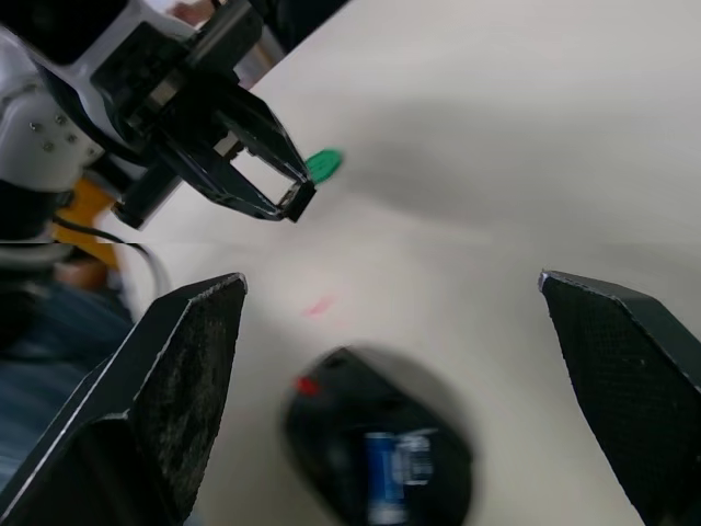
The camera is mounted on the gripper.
Input: So how far away from us is point (x=128, y=57) in this picture? Answer in a sentence.
Output: From where the picture was taken, point (x=128, y=57) is about 162 mm away.
Input: So how far away from us is point (x=48, y=210) in this picture? Answer in a sentence.
Output: From where the picture was taken, point (x=48, y=210) is about 263 mm away.
Input: So how far away from us is point (x=226, y=317) in this picture? Answer in a sentence.
Output: From where the picture was taken, point (x=226, y=317) is about 89 mm away.
